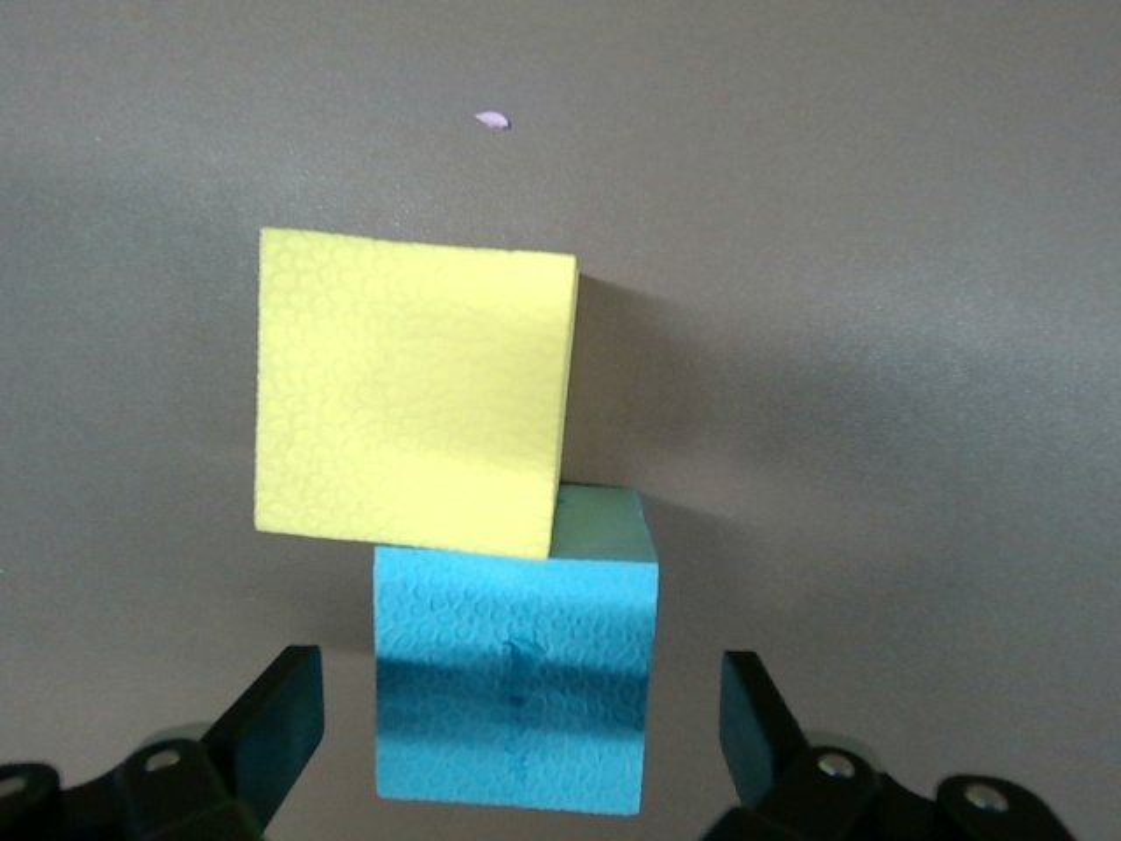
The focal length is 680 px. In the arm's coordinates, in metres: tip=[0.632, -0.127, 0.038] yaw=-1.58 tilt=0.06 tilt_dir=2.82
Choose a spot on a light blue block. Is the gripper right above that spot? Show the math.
Light blue block: pixel (512, 661)
Spot straight below the gripper: (523, 684)
Gap right in the picture ~ -0.001 m
Gap up in the picture ~ 0.015 m
Picture right, in the arm's axes = (cos(yaw), sin(yaw)) = (cos(-1.58), sin(-1.58)) = (-0.009, -1.000)
Picture up, in the arm's axes = (-sin(yaw), cos(yaw)) = (1.000, -0.009)
Move = gap right * picture right + gap up * picture up = -0.001 * (-0.009, -1.000) + 0.015 * (1.000, -0.009) = (0.015, 0.001) m
New position = tip + move = (0.632, -0.127) + (0.015, 0.001) = (0.647, -0.126) m
Distance to move = sqrt(0.015**2 + 0.001**2) = 0.015 m
Lined up (within 0.02 m)? 0.015 < 0.02, so yes
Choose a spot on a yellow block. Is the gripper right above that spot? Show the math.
Yellow block: pixel (414, 368)
Spot straight below the gripper: (523, 684)
Gap right in the picture ~ -0.017 m
Gap up in the picture ~ 0.078 m
Picture right, in the arm's axes = (cos(yaw), sin(yaw)) = (cos(-1.58), sin(-1.58)) = (-0.009, -1.000)
Picture up, in the arm's axes = (-sin(yaw), cos(yaw)) = (1.000, -0.009)
Move = gap right * picture right + gap up * picture up = -0.017 * (-0.009, -1.000) + 0.078 * (1.000, -0.009) = (0.078, 0.016) m
New position = tip + move = (0.632, -0.127) + (0.078, 0.016) = (0.710, -0.111) m
Distance to move = sqrt(0.078**2 + 0.016**2) = 0.080 m
Lined up (within 0.02 m)? 0.080 >= 0.02, so no
